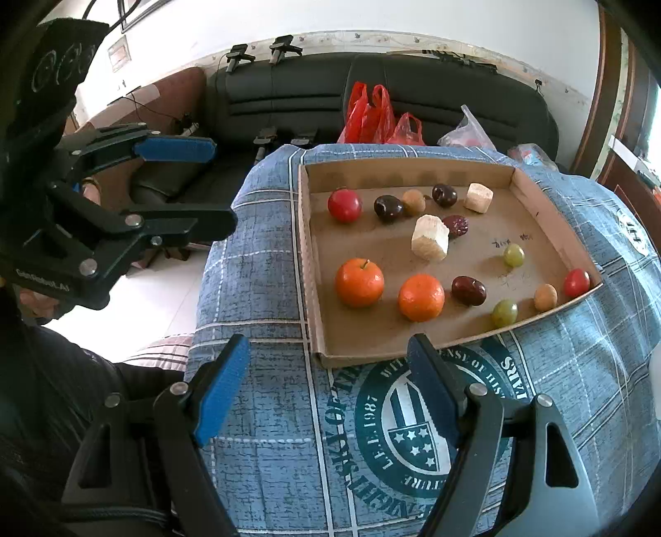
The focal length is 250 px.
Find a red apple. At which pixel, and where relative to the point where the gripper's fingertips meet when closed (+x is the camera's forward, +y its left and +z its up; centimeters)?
(345, 205), offset (9.5, -1.5, 9.7)

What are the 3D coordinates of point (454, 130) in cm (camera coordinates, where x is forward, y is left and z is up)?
(76.7, -48.2, 53.6)

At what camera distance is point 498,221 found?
23.6 centimetres

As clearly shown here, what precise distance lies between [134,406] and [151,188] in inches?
45.22

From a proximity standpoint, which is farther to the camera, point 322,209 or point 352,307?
point 322,209

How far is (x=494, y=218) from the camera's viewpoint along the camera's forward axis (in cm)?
24.0

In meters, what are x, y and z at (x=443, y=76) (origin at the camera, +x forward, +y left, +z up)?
(0.745, -0.488, 0.819)

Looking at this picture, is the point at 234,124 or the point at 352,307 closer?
the point at 352,307

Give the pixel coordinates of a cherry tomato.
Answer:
[576, 282]

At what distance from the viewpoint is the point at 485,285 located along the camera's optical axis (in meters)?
0.19

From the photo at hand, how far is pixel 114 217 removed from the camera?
73 mm

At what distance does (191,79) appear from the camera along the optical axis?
3.186 feet

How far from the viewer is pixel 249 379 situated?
0.15m

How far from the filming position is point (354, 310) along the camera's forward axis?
0.610 ft

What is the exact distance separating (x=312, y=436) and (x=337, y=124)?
110.5 centimetres

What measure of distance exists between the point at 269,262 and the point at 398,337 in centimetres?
12.1

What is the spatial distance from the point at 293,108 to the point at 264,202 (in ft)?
3.24

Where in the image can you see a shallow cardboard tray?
[307,264]

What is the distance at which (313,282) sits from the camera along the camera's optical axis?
0.567 ft

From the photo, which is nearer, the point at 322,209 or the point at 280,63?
the point at 322,209
